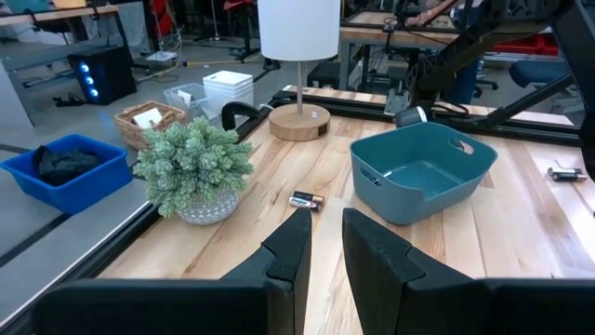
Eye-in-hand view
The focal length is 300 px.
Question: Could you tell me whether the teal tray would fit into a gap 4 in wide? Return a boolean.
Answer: false

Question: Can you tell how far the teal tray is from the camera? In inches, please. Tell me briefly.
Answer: Somewhere near 21.9 in.

